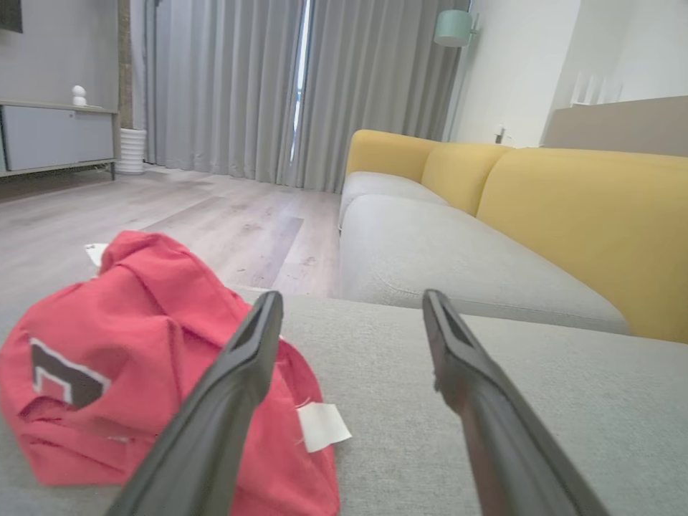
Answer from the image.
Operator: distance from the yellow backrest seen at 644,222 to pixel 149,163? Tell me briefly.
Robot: Around 3.96 m, point to point.
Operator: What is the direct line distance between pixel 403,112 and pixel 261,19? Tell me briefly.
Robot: The distance is about 1.54 m.
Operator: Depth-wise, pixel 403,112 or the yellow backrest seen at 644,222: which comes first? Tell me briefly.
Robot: Going with the yellow backrest seen at 644,222.
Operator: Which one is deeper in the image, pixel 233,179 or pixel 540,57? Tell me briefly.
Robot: Pixel 233,179 is deeper.
